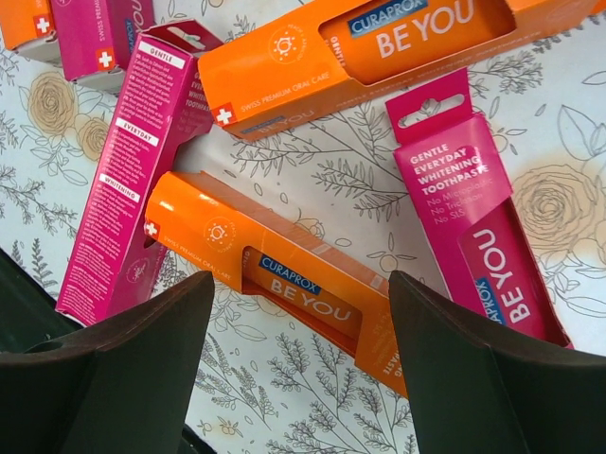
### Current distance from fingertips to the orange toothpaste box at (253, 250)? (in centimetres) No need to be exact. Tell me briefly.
Distance is 4 cm.

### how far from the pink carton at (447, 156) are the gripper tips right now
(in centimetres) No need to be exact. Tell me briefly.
8 cm in a straight line.

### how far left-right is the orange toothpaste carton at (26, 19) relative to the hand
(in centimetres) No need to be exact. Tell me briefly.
Close to 14 cm to the left.

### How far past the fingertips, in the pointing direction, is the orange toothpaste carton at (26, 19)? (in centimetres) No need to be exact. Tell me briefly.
I'd say 12 cm.

